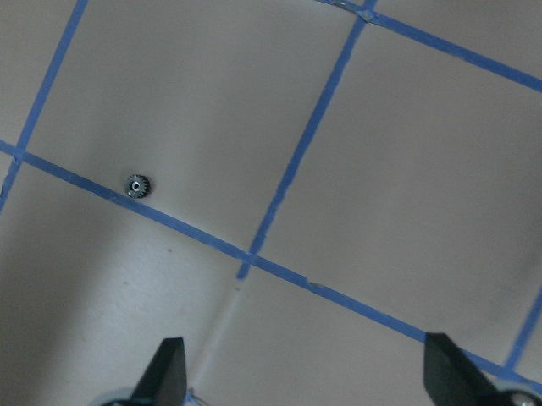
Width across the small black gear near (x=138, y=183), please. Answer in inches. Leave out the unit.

1.0

